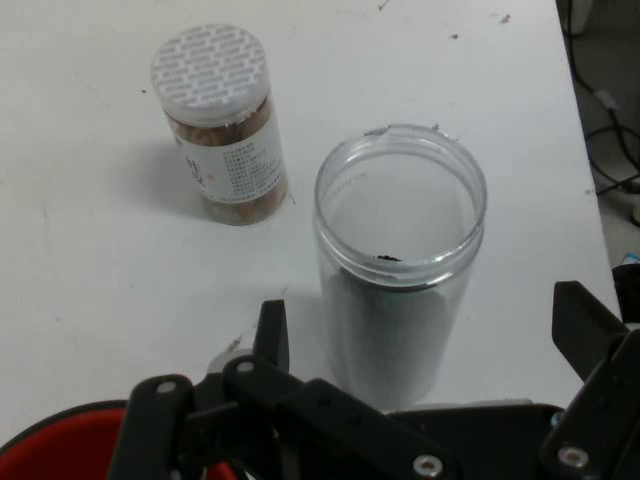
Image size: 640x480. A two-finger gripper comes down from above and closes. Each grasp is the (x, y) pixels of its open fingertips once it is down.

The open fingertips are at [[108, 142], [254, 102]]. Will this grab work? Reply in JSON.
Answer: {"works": false, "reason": "finger_hits_object"}

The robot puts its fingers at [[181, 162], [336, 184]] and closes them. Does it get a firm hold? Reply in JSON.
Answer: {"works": false, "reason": "slips"}

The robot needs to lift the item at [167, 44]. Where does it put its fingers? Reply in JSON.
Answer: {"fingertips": [[148, 121], [288, 85]]}

